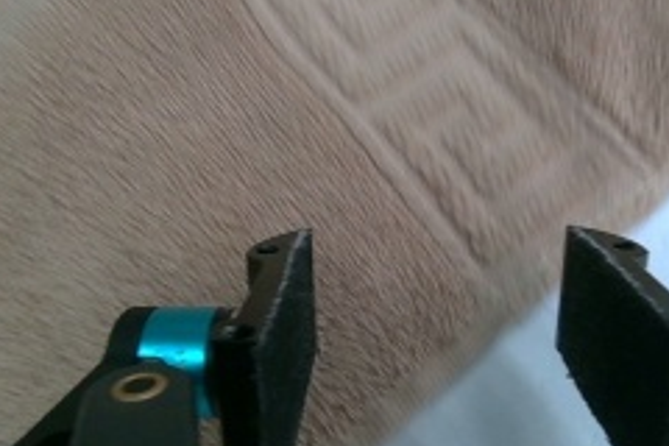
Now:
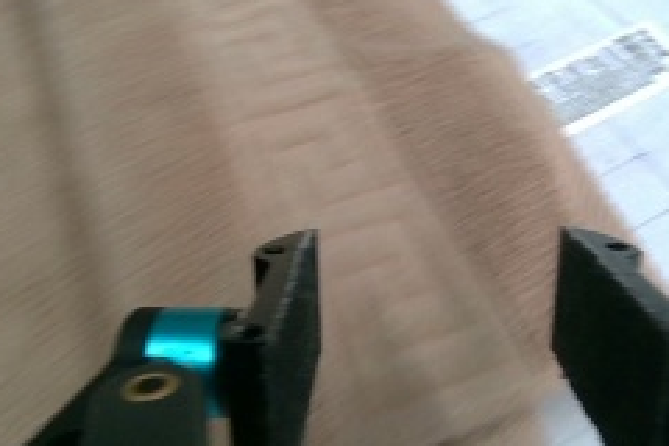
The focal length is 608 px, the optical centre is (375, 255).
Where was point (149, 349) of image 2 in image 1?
on the gripper
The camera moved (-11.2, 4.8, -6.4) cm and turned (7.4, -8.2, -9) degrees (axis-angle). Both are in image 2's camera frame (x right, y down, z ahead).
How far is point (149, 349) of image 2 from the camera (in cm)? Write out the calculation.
Match in image 1: it moves with the camera, so can't triangulate
Estimated depth ≈ 7.7 cm
